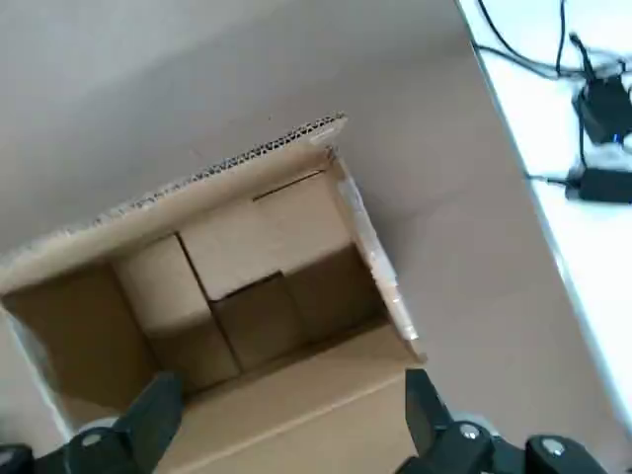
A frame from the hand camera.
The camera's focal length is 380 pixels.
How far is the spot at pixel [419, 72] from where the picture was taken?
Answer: The spot at pixel [419, 72] appears at a camera distance of 53.7 centimeters.
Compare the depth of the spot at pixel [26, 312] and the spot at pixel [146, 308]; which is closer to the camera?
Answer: Of the spot at pixel [26, 312] and the spot at pixel [146, 308], the camera is closer to the spot at pixel [26, 312].
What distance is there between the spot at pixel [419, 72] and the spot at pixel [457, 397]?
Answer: The spot at pixel [419, 72] and the spot at pixel [457, 397] are 48.4 centimeters apart.
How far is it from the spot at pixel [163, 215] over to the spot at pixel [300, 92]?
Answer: The straight-line distance between the spot at pixel [163, 215] and the spot at pixel [300, 92] is 28.6 centimeters.
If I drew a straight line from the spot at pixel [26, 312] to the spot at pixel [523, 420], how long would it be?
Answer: The distance of the spot at pixel [26, 312] from the spot at pixel [523, 420] is about 67.7 centimeters.
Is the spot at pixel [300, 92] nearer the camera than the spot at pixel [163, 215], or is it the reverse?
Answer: Between the spot at pixel [300, 92] and the spot at pixel [163, 215], the one closer to the camera is the spot at pixel [163, 215].
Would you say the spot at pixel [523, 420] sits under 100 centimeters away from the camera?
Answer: Yes.
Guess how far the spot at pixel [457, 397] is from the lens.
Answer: The depth of the spot at pixel [457, 397] is 58.0 centimeters.
